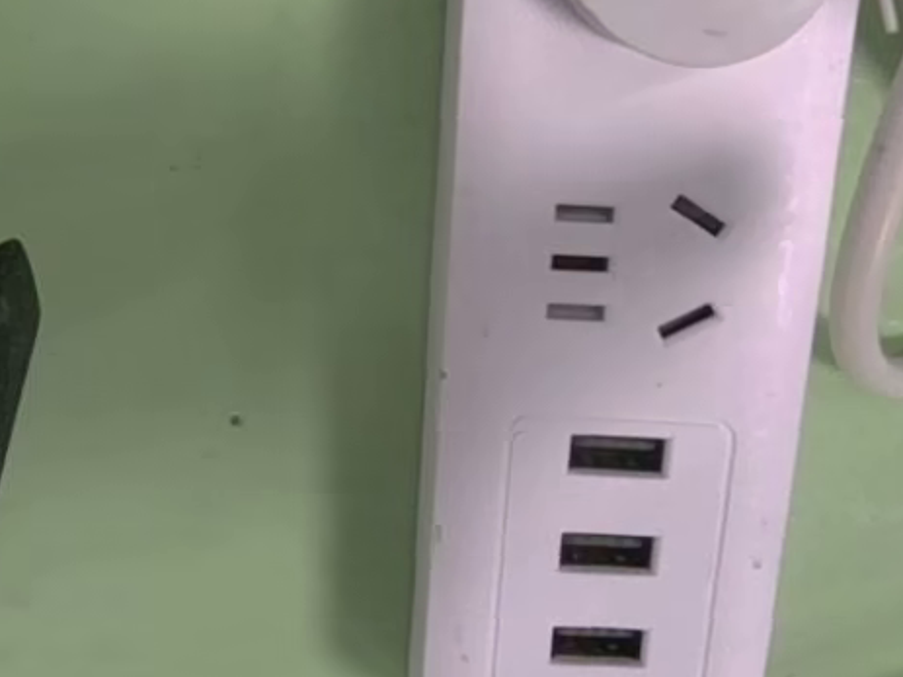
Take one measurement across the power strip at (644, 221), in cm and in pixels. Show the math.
True size ≈ 4.9 cm
Edges: (440, 209), (826, 233)
Size in the image = √((826 − 440)² + (233 − 209)²) = 387 px
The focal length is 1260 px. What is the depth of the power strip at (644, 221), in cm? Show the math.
Distance = focal length × true size / size in the image = 1260 × 4.9 / 387 = 16.0 cm
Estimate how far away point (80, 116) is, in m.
0.183
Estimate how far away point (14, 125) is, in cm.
18.3
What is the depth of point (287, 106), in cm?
18.3
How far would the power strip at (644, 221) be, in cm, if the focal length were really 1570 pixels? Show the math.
Distance = focal length × true size / size in the image = 1570 × 4.9 / 387 = 19.9 cm
